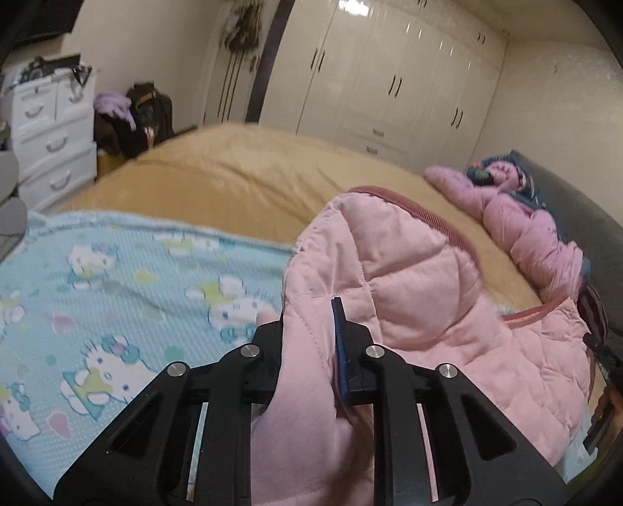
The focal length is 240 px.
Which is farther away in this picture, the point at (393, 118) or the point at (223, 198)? My answer is the point at (393, 118).
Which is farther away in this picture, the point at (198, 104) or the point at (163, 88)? My answer is the point at (198, 104).
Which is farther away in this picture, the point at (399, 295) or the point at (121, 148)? My answer is the point at (121, 148).
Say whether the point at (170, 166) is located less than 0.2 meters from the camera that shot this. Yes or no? no
